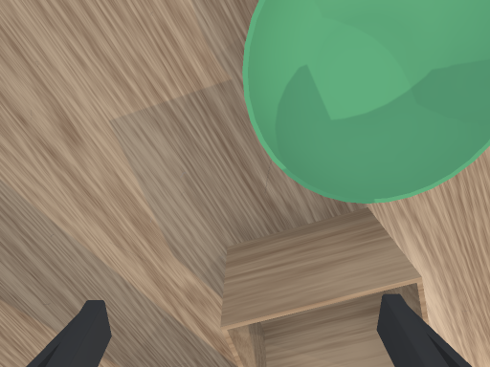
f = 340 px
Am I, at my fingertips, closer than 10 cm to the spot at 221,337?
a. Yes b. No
b
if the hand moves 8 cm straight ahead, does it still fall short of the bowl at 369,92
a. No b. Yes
b
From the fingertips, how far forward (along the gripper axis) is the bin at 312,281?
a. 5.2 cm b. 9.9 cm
b
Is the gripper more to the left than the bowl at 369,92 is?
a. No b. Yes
b
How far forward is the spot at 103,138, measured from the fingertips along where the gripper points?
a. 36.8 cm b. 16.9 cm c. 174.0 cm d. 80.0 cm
b
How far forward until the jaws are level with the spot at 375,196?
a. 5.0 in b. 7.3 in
a
